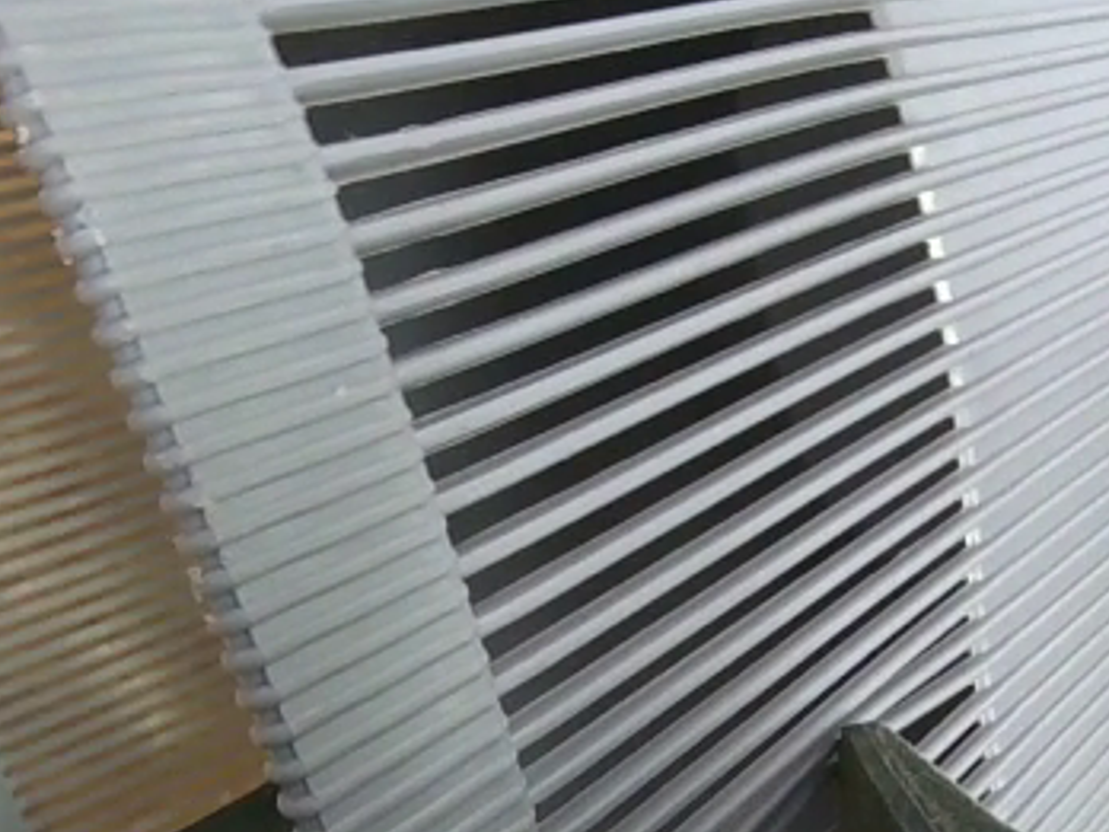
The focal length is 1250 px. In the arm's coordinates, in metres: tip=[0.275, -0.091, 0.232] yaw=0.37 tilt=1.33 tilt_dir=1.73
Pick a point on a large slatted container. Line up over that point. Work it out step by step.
Large slatted container: pixel (705, 288)
Going straight down, the gripper lands at: (637, 740)
Offset right in the image ≈ -0.023 m, after correcting for the viewing angle (in raw pixels, the point is right of the landing spot)
Offset up in the image ≈ 0.035 m
Image right, in the arm's axes = (cos(yaw), sin(yaw)) = (cos(0.37), sin(0.37)) = (0.932, 0.362)
Image up, in the arm's axes = (-sin(yaw), cos(yaw)) = (-0.362, 0.932)
Move = offset right × image right + offset up × image up = -0.023 × (0.932, 0.362) + 0.035 × (-0.362, 0.932) = (-0.034, 0.024) m
Goal = tip + move = (0.275, -0.091) + (-0.034, 0.024) = (0.241, -0.067) m
Distance to move = √((-0.034)² + 0.024²) = 0.042 m
Already lined up (within 0.02 m)? 0.042 ≥ 0.02, so no
